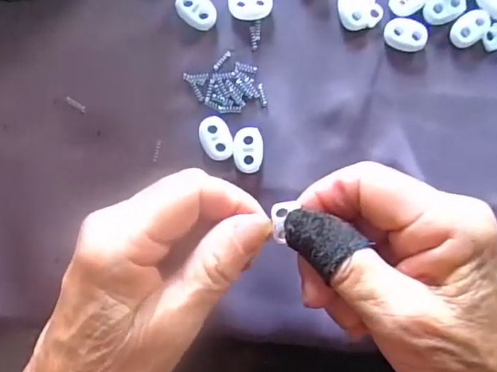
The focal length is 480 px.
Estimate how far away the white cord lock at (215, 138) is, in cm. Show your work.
Edge pixels: (215, 115), (215, 161)
Physical span ~ 2.3 cm
Apparent span = 161 - 115 = 46 px
Distance from the camera = focal length * physical span / apparent span = 480 * 2.3 / 46 = 24.0 cm
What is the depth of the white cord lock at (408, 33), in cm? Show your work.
Edge pixels: (383, 35), (428, 35)
Physical span ~ 2.4 cm
Apparent span = 428 - 383 = 45 px
Distance from the camera = focal length * physical span / apparent span = 480 * 2.4 / 45 = 25.6 cm
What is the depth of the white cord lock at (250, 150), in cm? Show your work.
Edge pixels: (248, 126), (248, 174)
Physical span ~ 2.4 cm
Apparent span = 174 - 126 = 48 px
Distance from the camera = focal length * physical span / apparent span = 480 * 2.4 / 48 = 24.0 cm
